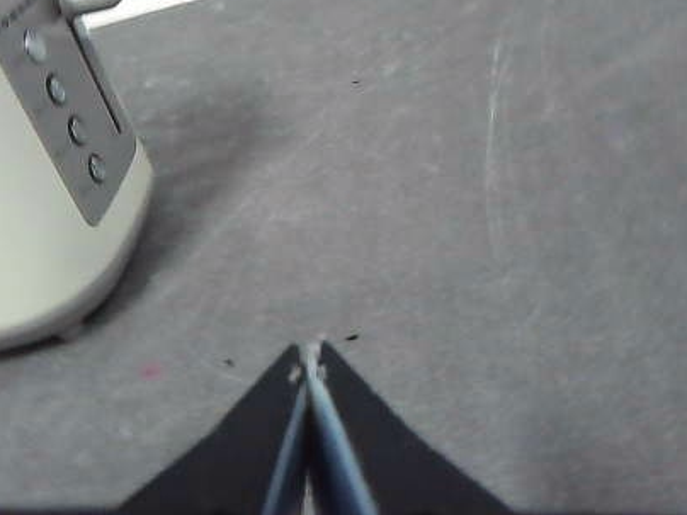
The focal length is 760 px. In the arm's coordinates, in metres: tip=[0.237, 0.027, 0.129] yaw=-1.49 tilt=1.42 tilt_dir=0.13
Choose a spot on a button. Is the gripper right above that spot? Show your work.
Button: at (97, 167)
Going straight down, the gripper lands: below the picture
Gap right in the picture ≈ -0.118 m
Gap up in the picture ≈ 0.234 m
Picture right, in the arm's axes = (cos(yaw), sin(yaw)) = (cos(-1.49), sin(-1.49)) = (0.081, -0.997)
Picture up, in the arm's axes = (-sin(yaw), cos(yaw)) = (0.997, 0.081)
Move = gap right × picture right + gap up × picture up = -0.118 × (0.081, -0.997) + 0.234 × (0.997, 0.081) = (0.224, 0.137) m
Goal = tip + move = (0.237, 0.027) + (0.224, 0.137) = (0.461, 0.164) m
Distance to move = √(0.224² + 0.137²) = 0.263 m
Lined up (within 0.02 m)? 0.263 ≥ 0.02, so no
